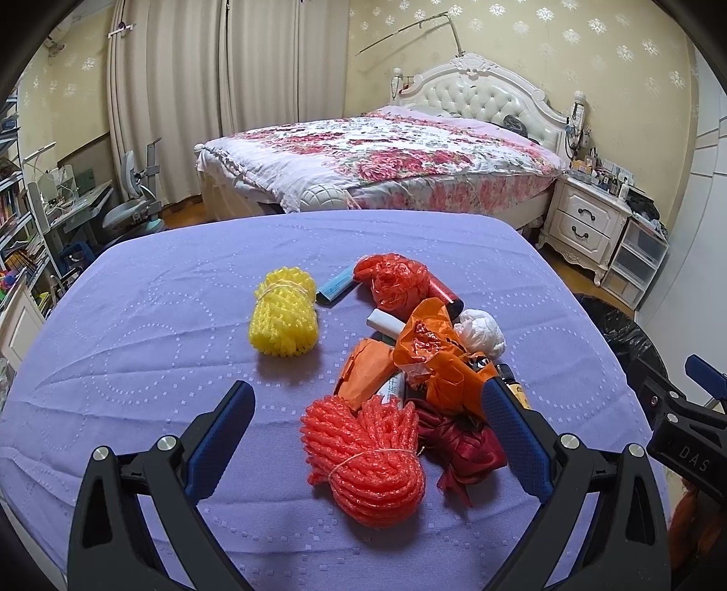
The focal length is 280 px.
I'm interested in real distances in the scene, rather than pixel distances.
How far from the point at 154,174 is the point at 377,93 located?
2439mm

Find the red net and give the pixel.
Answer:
(366,459)

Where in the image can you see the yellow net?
[284, 318]

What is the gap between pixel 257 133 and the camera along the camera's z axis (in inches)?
51.38

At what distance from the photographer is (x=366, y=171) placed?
0.582 m

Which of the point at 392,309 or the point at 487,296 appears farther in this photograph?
the point at 487,296

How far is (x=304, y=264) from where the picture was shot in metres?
0.298

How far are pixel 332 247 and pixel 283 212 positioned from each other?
30.5cm

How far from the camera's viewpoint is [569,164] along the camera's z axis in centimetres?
139.4

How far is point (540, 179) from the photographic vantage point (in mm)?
1121

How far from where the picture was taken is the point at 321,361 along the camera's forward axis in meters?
0.204

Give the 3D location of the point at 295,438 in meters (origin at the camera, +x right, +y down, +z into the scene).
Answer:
(-0.045, 0.083, 0.156)

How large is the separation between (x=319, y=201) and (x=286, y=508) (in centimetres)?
44.5

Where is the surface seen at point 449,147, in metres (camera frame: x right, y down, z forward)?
(0.317, -0.611, 0.918)

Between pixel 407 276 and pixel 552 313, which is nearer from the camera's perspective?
pixel 407 276

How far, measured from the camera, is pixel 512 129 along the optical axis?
4.948 ft

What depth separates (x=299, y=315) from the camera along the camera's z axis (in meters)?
0.183

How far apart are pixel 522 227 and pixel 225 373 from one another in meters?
1.576

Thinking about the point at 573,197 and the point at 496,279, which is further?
the point at 573,197
